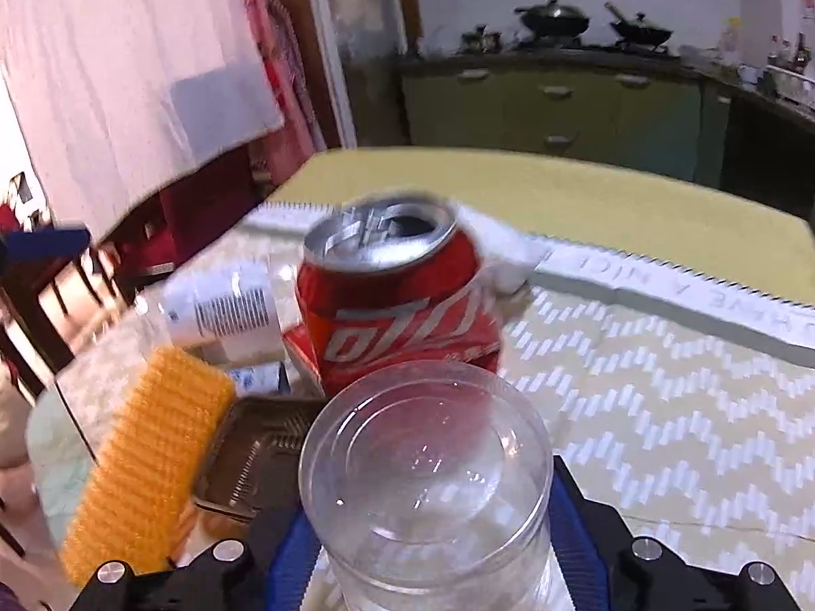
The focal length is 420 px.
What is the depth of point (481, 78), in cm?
140.5
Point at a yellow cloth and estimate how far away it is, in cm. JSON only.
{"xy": [708, 231], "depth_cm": 29.6}
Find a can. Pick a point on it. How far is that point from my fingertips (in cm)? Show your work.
Where the fingertips would meet: at (431, 482), depth ≈ 12.9 cm
Can: at (391, 284), depth ≈ 11.9 cm
Ahead = object depth − fingertip depth = 11.9 − 12.9 = -1.0 cm
Right of the fingertips ≈ -1.2 cm
Down from the fingertips ≈ -6.0 cm
Total distance = √(ahead² + right² + down²) = √((-1.0)² + (-1.2)² + (-6.0)²) = 6.2 cm
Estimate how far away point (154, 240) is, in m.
1.27
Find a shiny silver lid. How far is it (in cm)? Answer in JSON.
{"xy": [375, 234], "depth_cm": 13.1}
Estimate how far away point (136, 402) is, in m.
0.17
